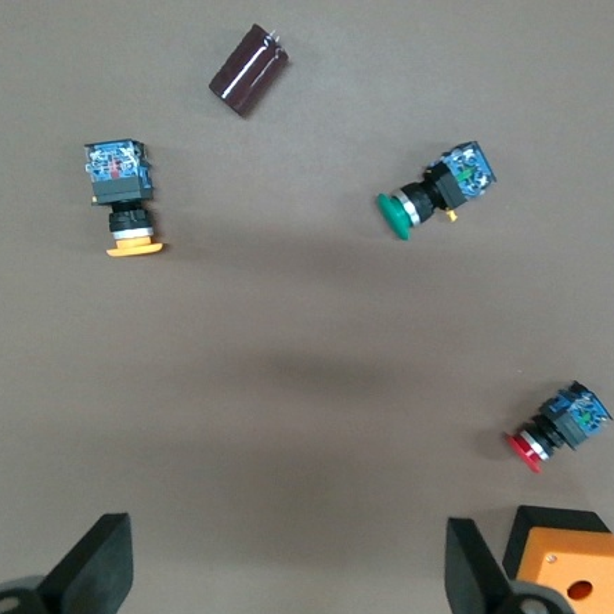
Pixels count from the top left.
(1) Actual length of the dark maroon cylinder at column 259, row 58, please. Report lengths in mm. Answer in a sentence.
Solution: At its longest, the dark maroon cylinder at column 259, row 58 measures roughly 52 millimeters.
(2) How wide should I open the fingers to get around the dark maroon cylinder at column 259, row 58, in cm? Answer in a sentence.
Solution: The span of the dark maroon cylinder at column 259, row 58 from edge to edge is 3.1 centimeters.
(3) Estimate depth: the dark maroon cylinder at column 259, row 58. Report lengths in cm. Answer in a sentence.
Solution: The dark maroon cylinder at column 259, row 58 lies at roughly 34.9 centimeters from the camera.
